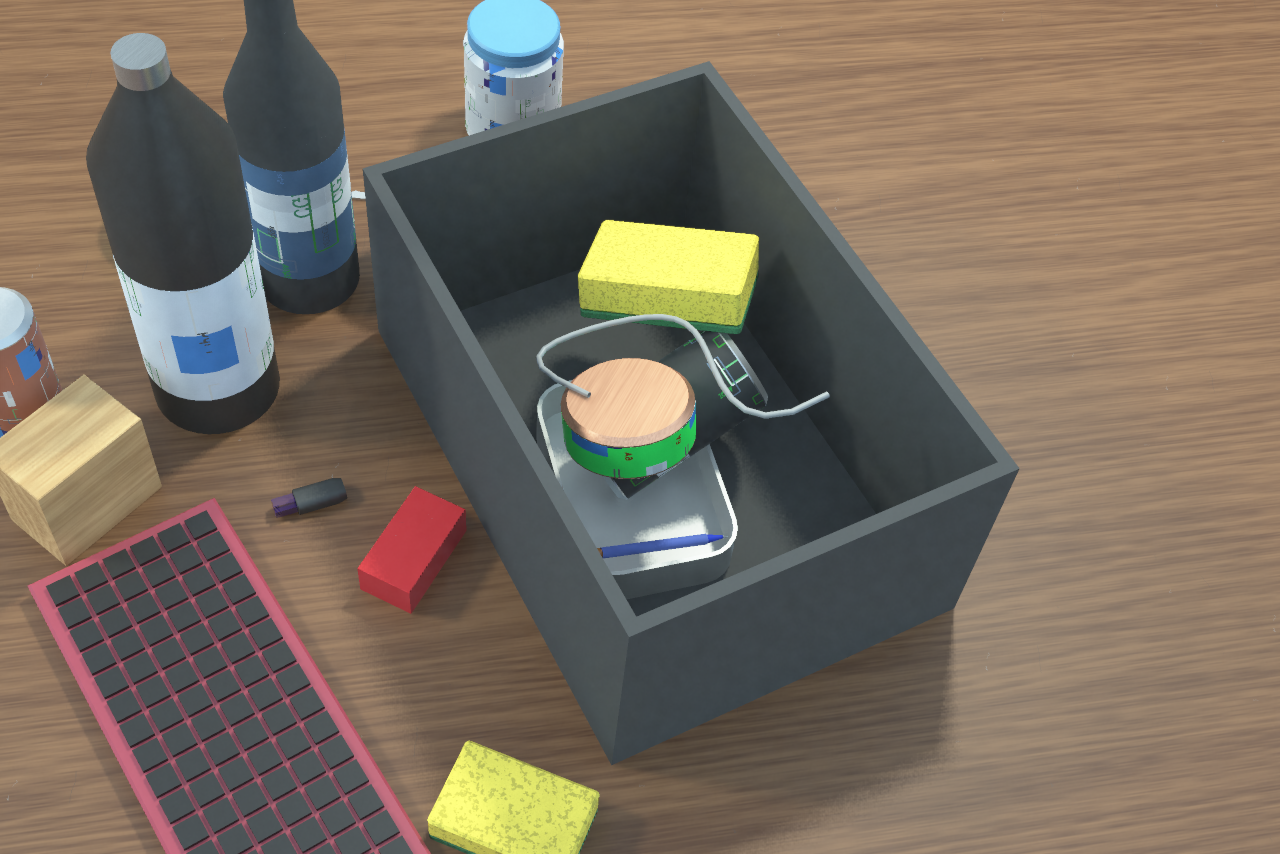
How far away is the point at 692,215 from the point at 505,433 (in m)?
0.344

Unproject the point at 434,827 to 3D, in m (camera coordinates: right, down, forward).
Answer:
(-0.121, 0.237, 0.959)

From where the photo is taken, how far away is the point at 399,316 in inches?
43.93

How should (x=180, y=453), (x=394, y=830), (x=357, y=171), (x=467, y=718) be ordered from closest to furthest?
1. (x=394, y=830)
2. (x=467, y=718)
3. (x=180, y=453)
4. (x=357, y=171)

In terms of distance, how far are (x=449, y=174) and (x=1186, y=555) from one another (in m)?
0.573

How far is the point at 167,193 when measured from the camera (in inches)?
37.20

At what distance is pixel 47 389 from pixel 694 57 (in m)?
0.620

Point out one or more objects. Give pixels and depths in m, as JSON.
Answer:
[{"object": "sponge", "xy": [510, 807], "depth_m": 0.965}, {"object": "pen", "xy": [658, 545], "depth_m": 1.070}]

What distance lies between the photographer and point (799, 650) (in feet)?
3.335

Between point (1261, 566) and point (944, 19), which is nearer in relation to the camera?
point (1261, 566)

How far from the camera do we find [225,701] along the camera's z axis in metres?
1.002

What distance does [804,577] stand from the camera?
3.048 feet

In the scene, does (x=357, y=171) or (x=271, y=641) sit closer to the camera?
(x=271, y=641)

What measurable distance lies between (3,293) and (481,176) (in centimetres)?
31.7

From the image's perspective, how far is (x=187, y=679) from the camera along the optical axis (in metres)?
1.009

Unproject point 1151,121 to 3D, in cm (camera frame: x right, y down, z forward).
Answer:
(43.7, -26.1, 138.8)

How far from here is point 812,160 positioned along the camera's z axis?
1.332m

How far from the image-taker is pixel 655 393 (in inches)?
40.29
